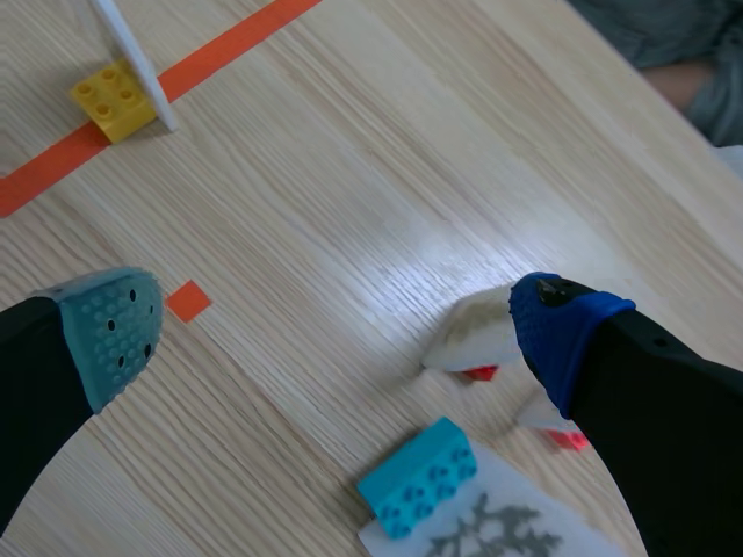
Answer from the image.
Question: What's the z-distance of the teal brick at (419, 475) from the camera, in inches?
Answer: ~9.6 inches

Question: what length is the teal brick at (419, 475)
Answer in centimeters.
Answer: ~6.4 centimeters

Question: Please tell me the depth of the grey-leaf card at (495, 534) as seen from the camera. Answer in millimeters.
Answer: ~232 millimeters

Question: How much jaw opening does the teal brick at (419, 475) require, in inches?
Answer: ~1.5 inches

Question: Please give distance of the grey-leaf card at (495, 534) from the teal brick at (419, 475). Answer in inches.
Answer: ~1.9 inches

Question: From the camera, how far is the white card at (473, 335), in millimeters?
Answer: ~250 millimeters

